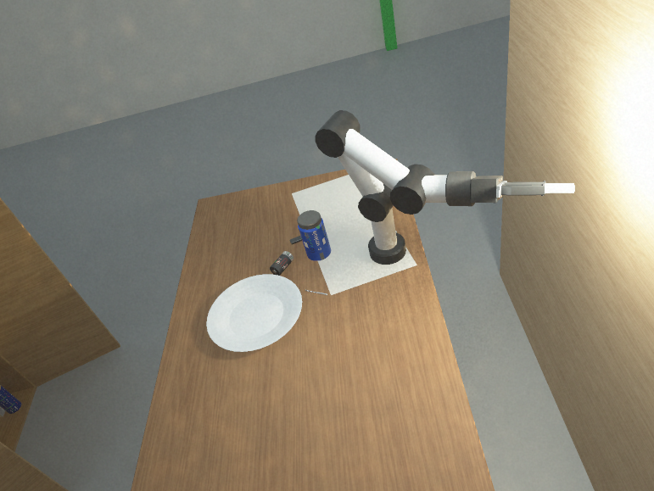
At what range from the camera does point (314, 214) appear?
4.000 ft

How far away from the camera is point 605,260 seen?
1006 millimetres

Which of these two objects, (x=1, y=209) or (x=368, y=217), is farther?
(x=1, y=209)

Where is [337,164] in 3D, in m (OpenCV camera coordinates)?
(0.056, -0.448, 2.739)

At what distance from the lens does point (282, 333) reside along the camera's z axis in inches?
43.43

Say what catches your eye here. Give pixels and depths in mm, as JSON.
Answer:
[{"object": "jar", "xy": [314, 235], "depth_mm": 1214}, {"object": "plate", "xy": [254, 313], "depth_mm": 1187}, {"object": "battery", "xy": [282, 263], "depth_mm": 1259}]

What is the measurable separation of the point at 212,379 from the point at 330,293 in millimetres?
329

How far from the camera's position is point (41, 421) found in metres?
1.87

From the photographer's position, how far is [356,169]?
3.520 ft

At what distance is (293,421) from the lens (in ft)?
3.16

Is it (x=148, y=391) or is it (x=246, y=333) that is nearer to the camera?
(x=246, y=333)

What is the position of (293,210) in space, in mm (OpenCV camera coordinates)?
(-99, -102, 1459)

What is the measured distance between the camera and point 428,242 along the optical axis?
2146mm

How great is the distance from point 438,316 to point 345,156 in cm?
39.9

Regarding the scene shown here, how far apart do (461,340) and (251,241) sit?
84.8cm

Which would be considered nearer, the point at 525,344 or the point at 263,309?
the point at 263,309

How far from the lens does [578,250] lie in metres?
1.13

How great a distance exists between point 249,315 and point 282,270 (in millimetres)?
146
